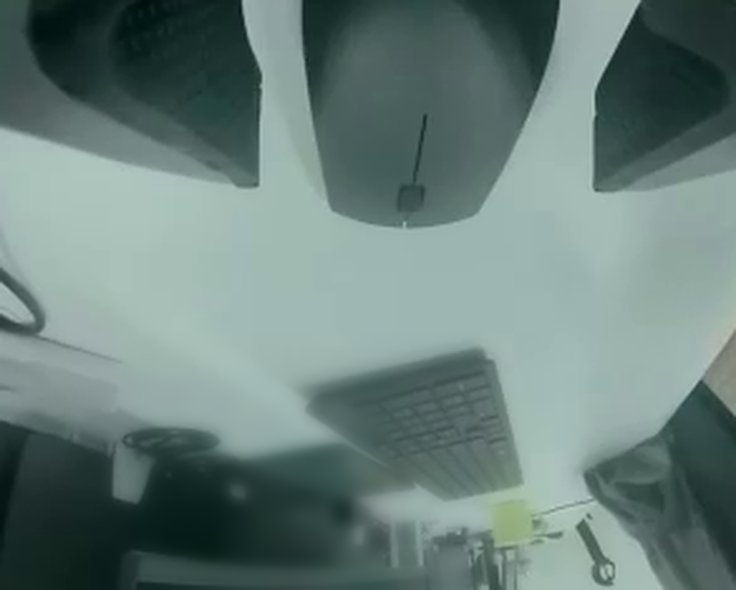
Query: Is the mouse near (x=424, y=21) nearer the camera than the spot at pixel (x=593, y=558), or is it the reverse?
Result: the mouse near (x=424, y=21)
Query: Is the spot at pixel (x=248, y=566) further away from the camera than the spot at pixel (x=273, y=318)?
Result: yes
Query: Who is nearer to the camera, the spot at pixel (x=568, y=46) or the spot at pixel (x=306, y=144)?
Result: the spot at pixel (x=568, y=46)
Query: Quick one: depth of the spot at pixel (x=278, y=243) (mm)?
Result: 171 millimeters
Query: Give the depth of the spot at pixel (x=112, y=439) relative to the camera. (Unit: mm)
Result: 350 millimeters
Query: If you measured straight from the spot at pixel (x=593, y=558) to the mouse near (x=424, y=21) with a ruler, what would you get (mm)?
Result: 2724 millimeters
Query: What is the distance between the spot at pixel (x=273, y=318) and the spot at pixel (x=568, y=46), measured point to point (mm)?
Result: 182 millimeters
